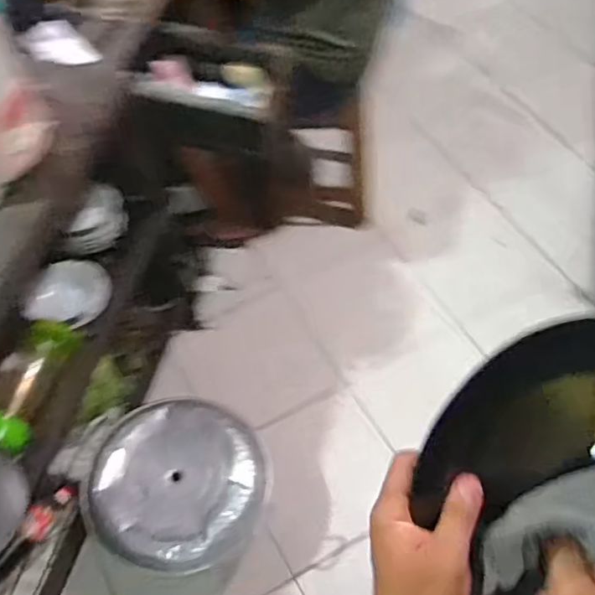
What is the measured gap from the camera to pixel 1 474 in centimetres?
108.2

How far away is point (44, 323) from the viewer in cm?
130.7

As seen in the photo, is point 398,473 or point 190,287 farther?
point 190,287

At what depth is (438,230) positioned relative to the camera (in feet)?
7.64

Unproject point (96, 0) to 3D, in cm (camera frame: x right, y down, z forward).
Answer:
(-48.3, -70.3, 161.5)

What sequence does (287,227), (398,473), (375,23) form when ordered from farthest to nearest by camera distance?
(287,227)
(375,23)
(398,473)

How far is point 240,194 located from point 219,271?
0.28 m

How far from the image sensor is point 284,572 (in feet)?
4.92

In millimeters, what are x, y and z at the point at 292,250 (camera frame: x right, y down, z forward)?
(-16, -156, 2189)

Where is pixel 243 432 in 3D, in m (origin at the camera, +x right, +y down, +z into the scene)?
(-0.130, 0.325, 1.443)

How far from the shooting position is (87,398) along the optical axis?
1.62 m

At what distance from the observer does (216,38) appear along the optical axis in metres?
1.68

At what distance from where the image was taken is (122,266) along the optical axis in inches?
64.45

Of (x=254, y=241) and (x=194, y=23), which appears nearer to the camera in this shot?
(x=194, y=23)

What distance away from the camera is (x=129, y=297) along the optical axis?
1.67m

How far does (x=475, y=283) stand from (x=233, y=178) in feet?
3.18

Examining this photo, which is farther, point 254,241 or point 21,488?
point 254,241

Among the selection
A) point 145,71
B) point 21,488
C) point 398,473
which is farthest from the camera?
point 145,71

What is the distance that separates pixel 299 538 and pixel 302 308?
756mm

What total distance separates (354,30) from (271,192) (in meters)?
0.63

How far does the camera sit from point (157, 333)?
1.78 metres

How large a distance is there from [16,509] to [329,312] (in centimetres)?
122.9

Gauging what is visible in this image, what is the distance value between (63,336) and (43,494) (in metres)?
0.45
